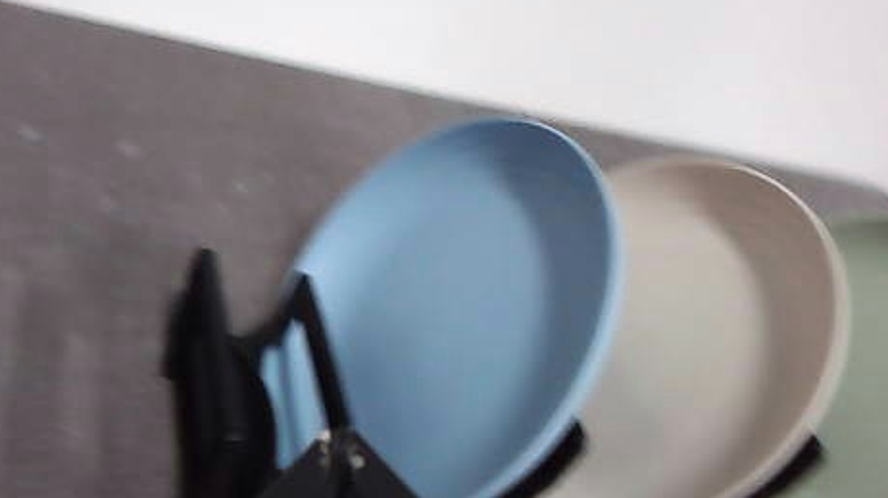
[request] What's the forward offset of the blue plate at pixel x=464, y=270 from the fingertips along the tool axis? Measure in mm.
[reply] Approx. 277 millimetres
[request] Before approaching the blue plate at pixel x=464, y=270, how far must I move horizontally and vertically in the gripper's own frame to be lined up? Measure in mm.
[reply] Right 60 millimetres, down 67 millimetres
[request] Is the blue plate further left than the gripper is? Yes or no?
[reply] No
